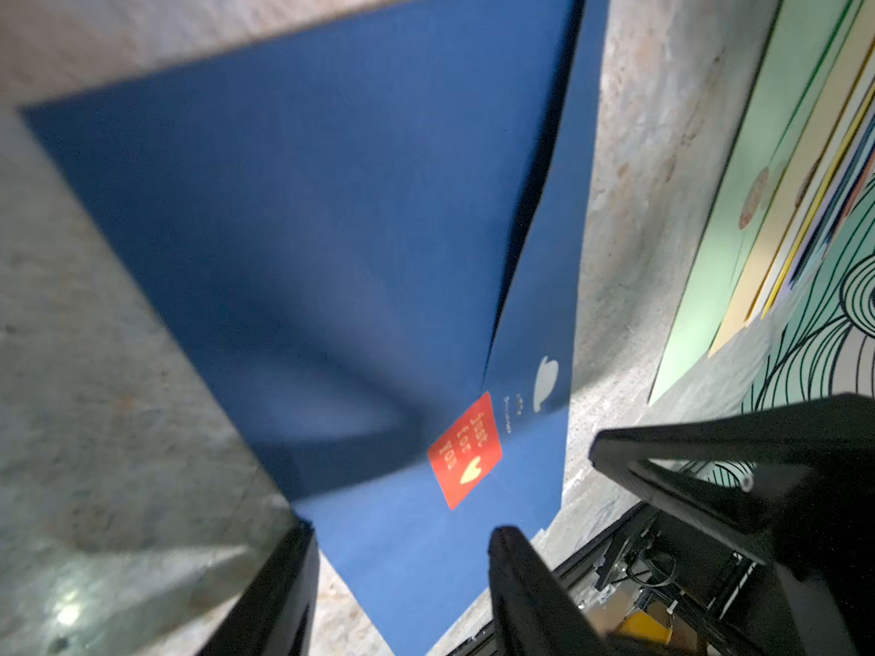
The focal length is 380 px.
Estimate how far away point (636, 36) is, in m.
0.10
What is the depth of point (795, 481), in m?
0.13
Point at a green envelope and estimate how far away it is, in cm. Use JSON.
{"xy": [819, 9], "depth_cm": 16.0}
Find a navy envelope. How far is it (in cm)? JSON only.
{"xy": [331, 188], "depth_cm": 6.7}
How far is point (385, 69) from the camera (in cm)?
6.4
